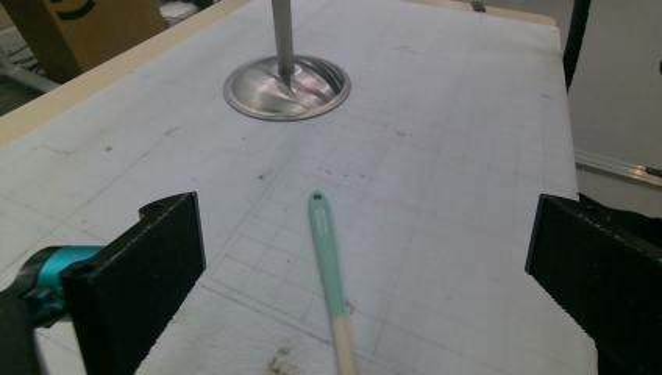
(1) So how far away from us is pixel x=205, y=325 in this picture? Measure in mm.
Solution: About 209mm
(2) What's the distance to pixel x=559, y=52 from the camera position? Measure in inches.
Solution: About 18.8in
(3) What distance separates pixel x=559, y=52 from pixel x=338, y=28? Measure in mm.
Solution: About 320mm
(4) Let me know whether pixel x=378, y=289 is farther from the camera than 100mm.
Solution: Yes
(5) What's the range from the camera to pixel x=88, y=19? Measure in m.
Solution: About 1.382m
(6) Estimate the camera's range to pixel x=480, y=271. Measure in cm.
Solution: About 23.8cm
